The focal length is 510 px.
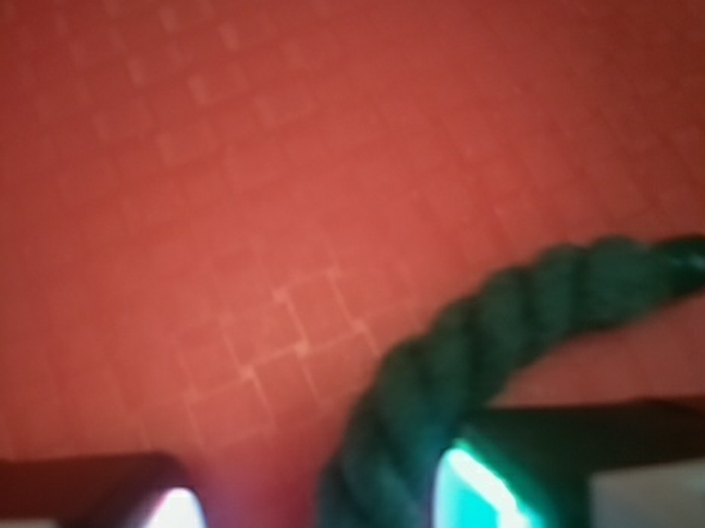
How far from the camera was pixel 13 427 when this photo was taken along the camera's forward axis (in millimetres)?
75

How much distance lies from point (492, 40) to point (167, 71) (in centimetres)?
6.1

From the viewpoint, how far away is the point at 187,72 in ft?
0.31

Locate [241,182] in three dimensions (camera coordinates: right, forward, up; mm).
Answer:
(-19, 88, 14)

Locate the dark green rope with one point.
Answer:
(465, 380)

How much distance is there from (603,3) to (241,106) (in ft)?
0.24

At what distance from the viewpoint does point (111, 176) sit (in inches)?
3.43

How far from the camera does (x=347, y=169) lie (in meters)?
0.09

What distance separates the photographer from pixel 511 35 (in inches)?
3.91

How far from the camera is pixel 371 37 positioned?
0.10m

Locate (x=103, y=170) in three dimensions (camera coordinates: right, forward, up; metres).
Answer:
(-0.044, 0.087, 0.017)

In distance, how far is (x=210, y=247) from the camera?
3.34 inches

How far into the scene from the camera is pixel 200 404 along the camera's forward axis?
0.255ft

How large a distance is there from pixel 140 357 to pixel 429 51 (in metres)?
0.08

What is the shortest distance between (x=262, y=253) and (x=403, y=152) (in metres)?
0.03
